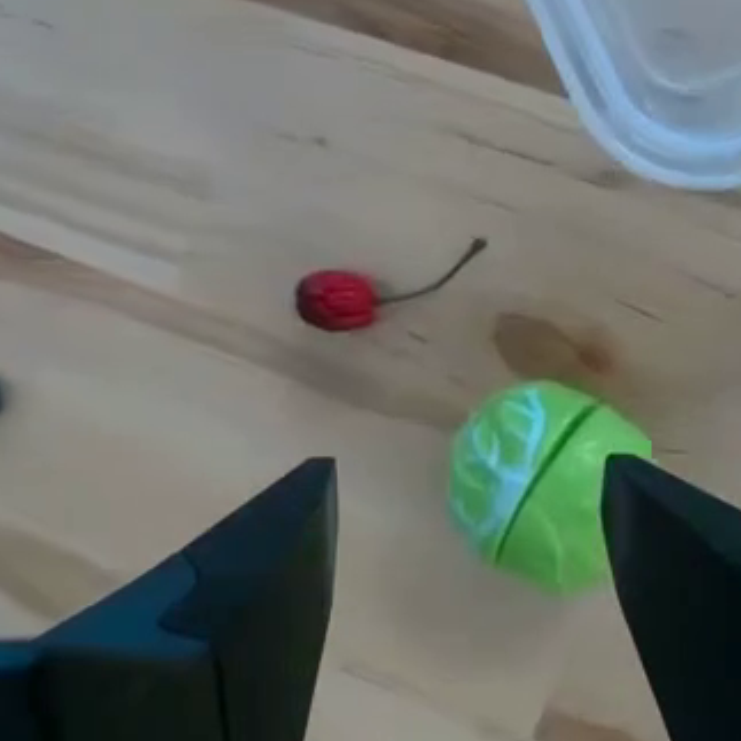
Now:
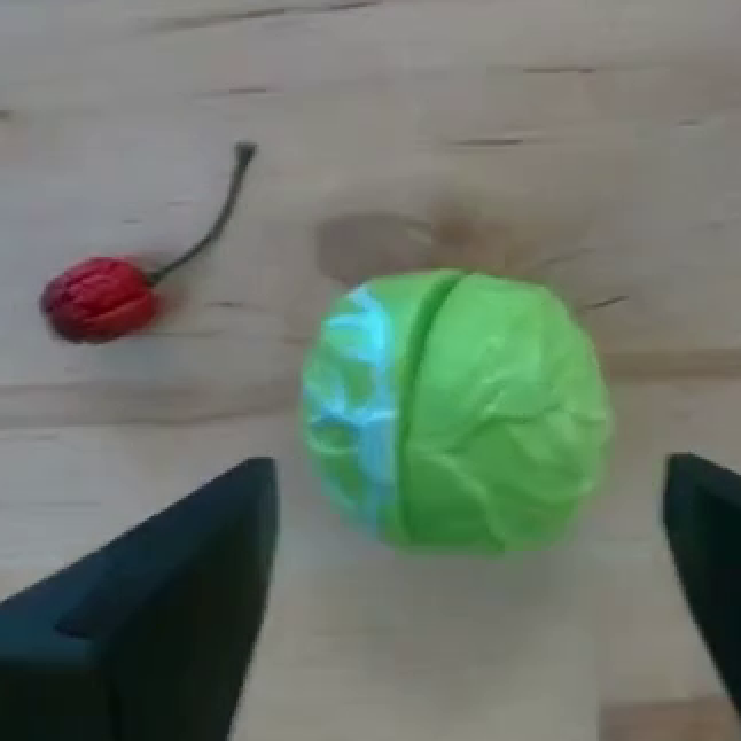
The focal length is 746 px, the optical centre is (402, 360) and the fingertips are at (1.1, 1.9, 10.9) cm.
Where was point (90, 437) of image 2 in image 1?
[270, 379]
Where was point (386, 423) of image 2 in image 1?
[521, 485]
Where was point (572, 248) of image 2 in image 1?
[666, 405]
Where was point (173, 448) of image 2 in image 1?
[331, 415]
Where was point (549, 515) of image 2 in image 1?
[589, 579]
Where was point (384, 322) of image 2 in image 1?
[543, 420]
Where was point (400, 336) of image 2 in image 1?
[551, 434]
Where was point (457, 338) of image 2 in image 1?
[585, 450]
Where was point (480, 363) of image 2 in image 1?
[593, 473]
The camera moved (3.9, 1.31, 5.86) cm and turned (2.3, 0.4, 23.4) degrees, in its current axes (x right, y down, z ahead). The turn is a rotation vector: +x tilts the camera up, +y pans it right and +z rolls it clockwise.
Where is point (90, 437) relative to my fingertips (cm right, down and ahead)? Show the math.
In image 1: (270, 379)
Lens distortion: small
Without the rotation = (270, 379) rotated by (-2.3, -0.4, -23.4) degrees = (289, 460)
Parallax in x = 289 − 90 = 199 px
Pixels from centre = 289 − 402 = -113 px
Depth = (focal length × move right − pixels from centre × move ahead) / parallax = (746 × 3.9 − (-113) × 5.86) / 199 = (2909.4 − (-662.18)) / 199 = 3571.58 / 199 = 17.9 cm
Right of the camera = (x − centre x) × depth / focal length = (90 − 402) × 17.9 / 746 = -7.5 cm
Down from the camera = (y − centre y) × depth / focal length = (437 − 360) × 17.9 / 746 = 1.8 cm
Offset = (right, down, depth) − fingertips = (-7.5, 1.8, 17.9) − (1.1, 1.9, 10.9) = (-8.6, -0.1, 7.0) cm
If I closed now, would that point be between the fingertips? no
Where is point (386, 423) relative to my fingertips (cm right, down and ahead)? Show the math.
In image 1: (521, 485)
Lens distortion: small
Without the rotation = (521, 485) rotated by (-2.3, -0.4, -23.4) degrees = (563, 458)
Parallax in x = 563 − 386 = 177 px
Pixels from centre = 563 − 402 = 161 px
Depth = (focal length × move right − pixels from centre × move ahead) / parallax = (746 × 3.9 − 161 × 5.86) / 177 = (2909.4 − 943.46) / 177 = 1965.94 / 177 = 11.1 cm
Right of the camera = (x − centre x) × depth / focal length = (386 − 402) × 11.1 / 746 = -0.2 cm
Down from the camera = (y − centre y) × depth / focal length = (423 − 360) × 11.1 / 746 = 0.9 cm
Offset = (right, down, depth) − fingertips = (-0.2, 0.9, 11.1) − (1.1, 1.9, 10.9) = (-1.3, -1.0, 0.2) cm
If I closed now, would that point be between the fingertips? yes
